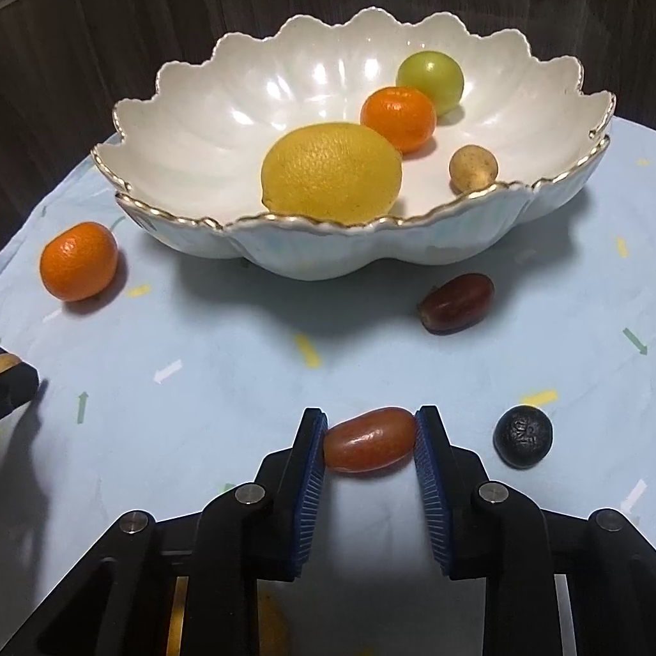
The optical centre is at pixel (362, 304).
Question: Assuming the axes x right, y down, z forward, what is the location of the lemon in inches relative to the camera?
Answer: (-0.6, -2.1, 5.6)

